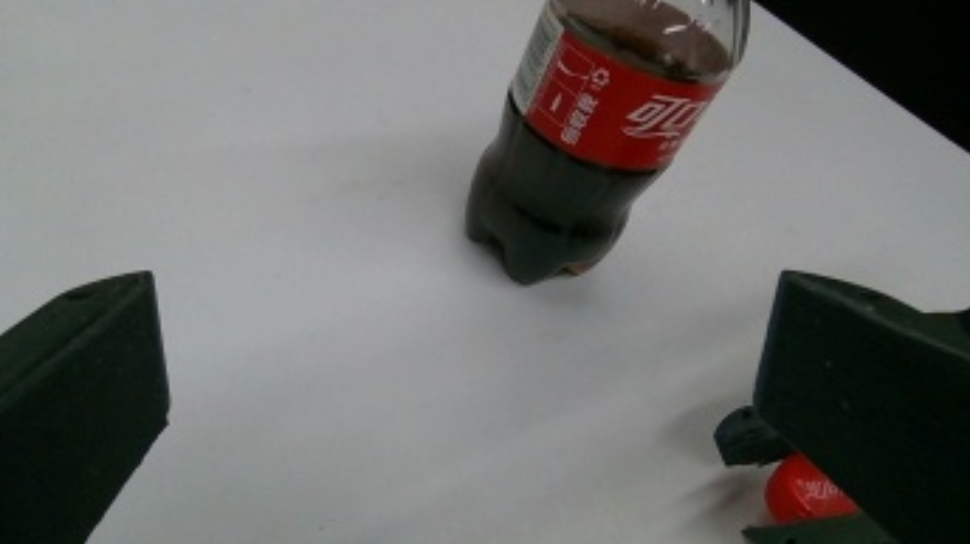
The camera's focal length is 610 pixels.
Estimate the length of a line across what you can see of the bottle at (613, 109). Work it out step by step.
Physical size ≈ 5.7 cm
Endpoints: (519, 70), (683, 138)
Size in pixels = √((683 − 519)² + (138 − 70)²) = 178 px
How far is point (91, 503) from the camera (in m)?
0.07
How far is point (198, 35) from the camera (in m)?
0.30
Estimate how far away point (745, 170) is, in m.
0.35
